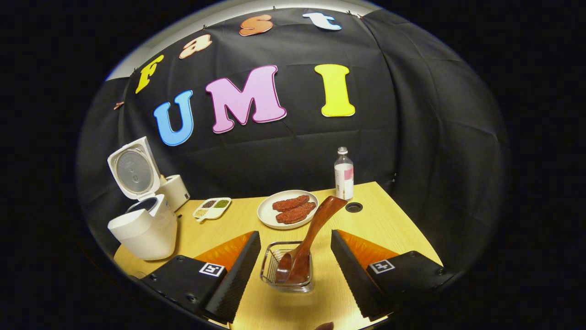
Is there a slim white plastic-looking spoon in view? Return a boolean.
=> False
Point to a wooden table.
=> (394, 220)
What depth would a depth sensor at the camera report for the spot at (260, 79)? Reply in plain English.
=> From the look of it, the spot at (260, 79) is 53 cm from the camera.
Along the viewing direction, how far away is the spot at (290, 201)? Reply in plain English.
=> From the viewpoint of this photo, the spot at (290, 201) is 50 cm away.
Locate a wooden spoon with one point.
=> (315, 231)
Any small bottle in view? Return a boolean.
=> True
